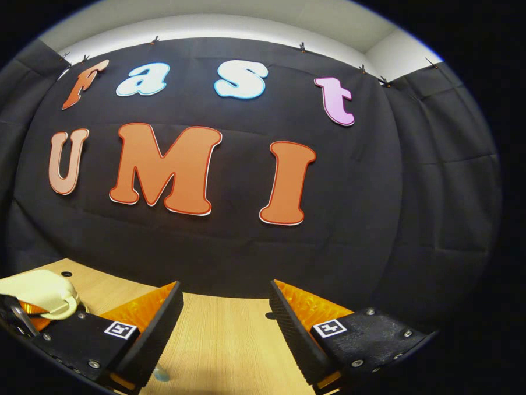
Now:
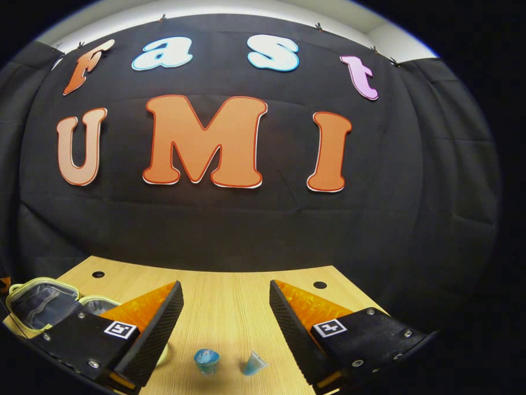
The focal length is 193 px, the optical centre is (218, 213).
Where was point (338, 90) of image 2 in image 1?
[305, 116]
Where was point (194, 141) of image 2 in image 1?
[153, 167]
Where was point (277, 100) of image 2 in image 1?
[234, 130]
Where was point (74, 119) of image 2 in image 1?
[65, 135]
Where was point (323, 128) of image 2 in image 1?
[280, 158]
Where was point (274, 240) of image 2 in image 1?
[222, 267]
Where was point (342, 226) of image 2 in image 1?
[299, 260]
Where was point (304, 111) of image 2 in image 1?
[262, 140]
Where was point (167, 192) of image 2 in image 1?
[128, 211]
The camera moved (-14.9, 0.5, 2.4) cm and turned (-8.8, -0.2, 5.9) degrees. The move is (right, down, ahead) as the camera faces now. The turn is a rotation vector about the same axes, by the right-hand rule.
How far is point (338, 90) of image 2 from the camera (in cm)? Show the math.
Same point in image 1: (305, 116)
Lens distortion: too large to triangulate
Estimated depth ≈ 40.8 cm
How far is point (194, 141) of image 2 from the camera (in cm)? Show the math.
Same point in image 1: (153, 167)
Lens distortion: too large to triangulate
Estimated depth ≈ 48.9 cm
